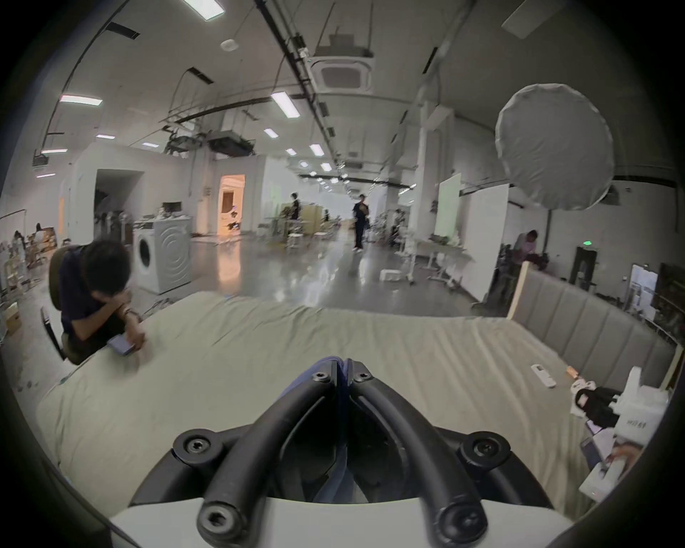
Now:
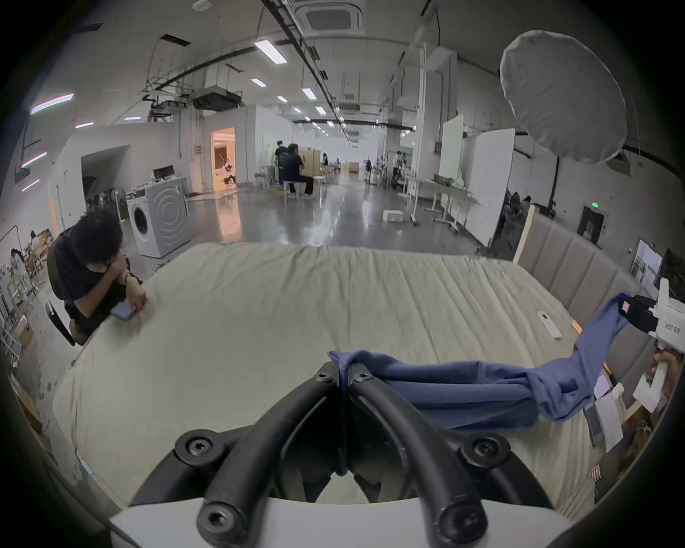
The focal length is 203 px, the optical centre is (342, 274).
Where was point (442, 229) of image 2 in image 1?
[438, 287]
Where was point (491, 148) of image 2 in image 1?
[485, 205]
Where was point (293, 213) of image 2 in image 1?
[292, 266]
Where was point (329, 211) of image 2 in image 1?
[327, 267]
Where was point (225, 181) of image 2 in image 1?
[229, 226]
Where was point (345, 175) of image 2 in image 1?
[344, 231]
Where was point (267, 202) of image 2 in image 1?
[268, 253]
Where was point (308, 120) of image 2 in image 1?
[314, 175]
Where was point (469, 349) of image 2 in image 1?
[464, 409]
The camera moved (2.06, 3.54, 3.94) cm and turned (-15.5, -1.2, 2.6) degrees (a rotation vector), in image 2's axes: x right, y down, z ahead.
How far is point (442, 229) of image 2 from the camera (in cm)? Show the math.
Same point in image 1: (438, 287)
Lens distortion: too large to triangulate
Depth by eye ≈ 312.4 cm
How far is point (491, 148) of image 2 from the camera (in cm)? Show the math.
Same point in image 1: (485, 205)
Lens distortion: too large to triangulate
Depth by eye ≈ 211.1 cm
